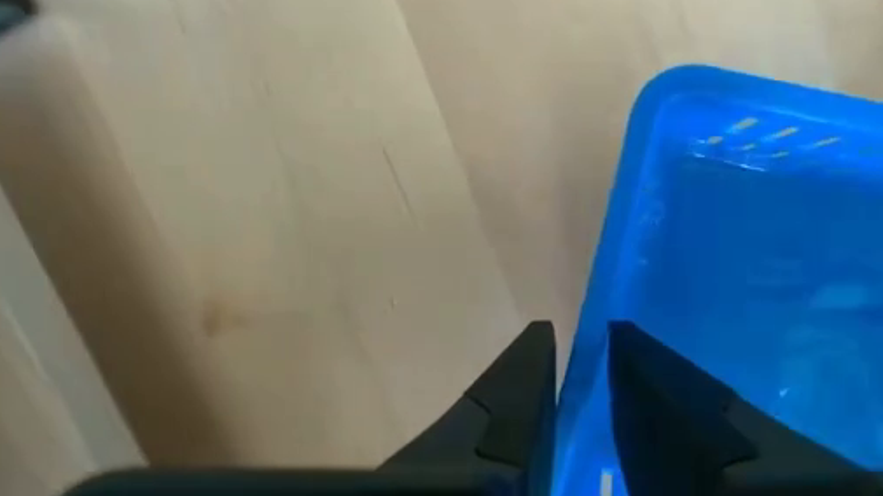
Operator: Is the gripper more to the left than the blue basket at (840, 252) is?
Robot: Yep.
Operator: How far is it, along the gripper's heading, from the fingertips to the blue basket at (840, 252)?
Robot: Around 0.023 meters forward.
